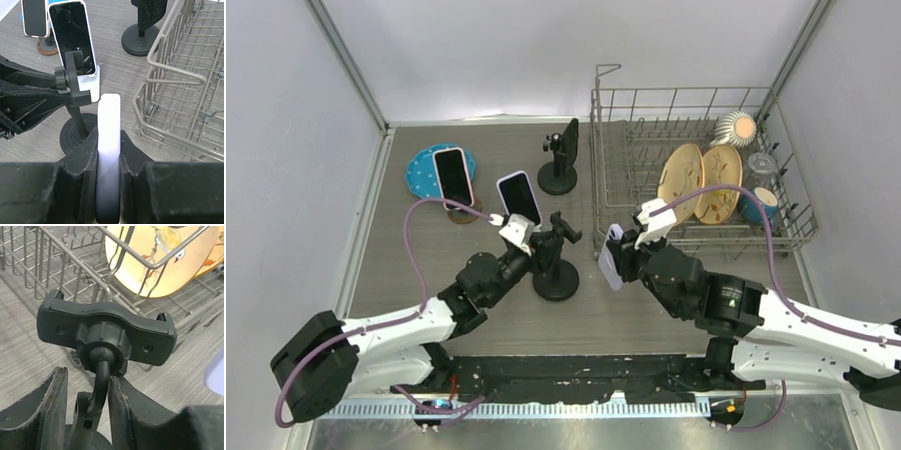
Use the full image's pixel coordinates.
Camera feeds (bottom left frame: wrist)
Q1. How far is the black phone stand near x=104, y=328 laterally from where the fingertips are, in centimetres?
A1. right 1.0 cm

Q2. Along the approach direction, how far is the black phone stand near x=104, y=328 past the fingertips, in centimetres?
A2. 0.6 cm

